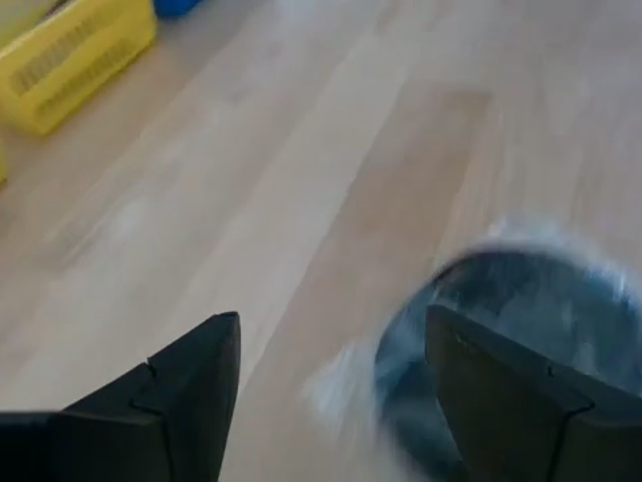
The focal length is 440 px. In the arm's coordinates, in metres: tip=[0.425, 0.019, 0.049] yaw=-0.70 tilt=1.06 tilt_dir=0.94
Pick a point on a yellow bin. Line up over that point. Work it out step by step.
Yellow bin: pixel (47, 47)
Where the gripper would land: (339, 407)
Offset right in the picture ≈ -0.156 m
Offset up in the picture ≈ 0.201 m
Picture right, in the arm's axes = (cos(yaw), sin(yaw)) = (cos(-0.70), sin(-0.70)) = (0.765, -0.644)
Picture up, in the arm's axes = (-sin(yaw), cos(yaw)) = (0.644, 0.765)
Move = offset right × picture right + offset up × picture up = -0.156 × (0.765, -0.644) + 0.201 × (0.644, 0.765) = (0.010, 0.254) m
New position = tip + move = (0.425, 0.019) + (0.010, 0.254) = (0.435, 0.273) m
Distance to move = √(0.010² + 0.254²) = 0.254 m
Lined up before moving (within 0.02 m)? 0.254 ≥ 0.02, so no
